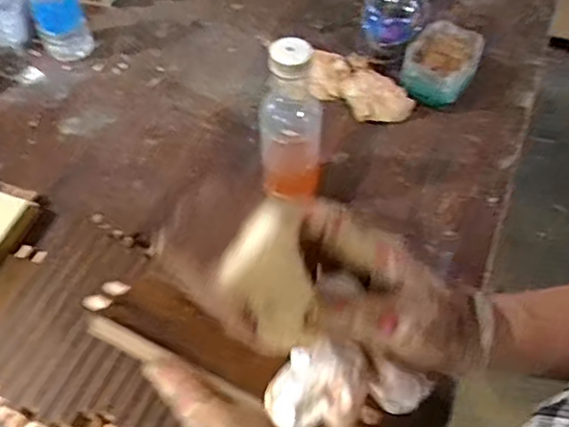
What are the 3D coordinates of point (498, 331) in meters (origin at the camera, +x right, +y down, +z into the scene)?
(0.122, 0.067, 0.347)

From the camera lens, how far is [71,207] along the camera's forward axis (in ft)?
2.327

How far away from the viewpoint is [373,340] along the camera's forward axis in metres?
0.304

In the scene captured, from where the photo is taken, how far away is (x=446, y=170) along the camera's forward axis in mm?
731

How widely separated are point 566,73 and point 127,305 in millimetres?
1625

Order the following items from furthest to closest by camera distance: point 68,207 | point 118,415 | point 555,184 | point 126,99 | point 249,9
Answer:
point 555,184, point 249,9, point 126,99, point 68,207, point 118,415

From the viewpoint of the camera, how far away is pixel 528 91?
79.5 centimetres

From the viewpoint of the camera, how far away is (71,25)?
82.0cm

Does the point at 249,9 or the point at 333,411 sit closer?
the point at 333,411

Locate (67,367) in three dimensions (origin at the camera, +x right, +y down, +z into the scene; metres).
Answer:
(-0.193, 0.137, 0.542)

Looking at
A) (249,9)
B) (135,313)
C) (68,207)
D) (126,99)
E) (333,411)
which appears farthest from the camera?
(249,9)

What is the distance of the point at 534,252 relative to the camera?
1.612 metres

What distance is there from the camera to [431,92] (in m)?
0.760

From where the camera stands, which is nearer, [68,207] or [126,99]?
[68,207]

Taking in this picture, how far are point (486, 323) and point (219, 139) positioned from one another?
49.4cm

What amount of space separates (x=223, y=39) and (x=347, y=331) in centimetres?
67.1

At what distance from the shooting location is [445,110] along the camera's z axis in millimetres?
767

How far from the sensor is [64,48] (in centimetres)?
82.7

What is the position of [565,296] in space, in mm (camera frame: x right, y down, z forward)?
(180, 53, 389)

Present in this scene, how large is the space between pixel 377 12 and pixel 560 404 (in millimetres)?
614

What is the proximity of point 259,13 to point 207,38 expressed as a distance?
0.085 metres

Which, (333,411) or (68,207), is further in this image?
(68,207)

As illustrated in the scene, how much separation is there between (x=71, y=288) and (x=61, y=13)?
0.415 meters
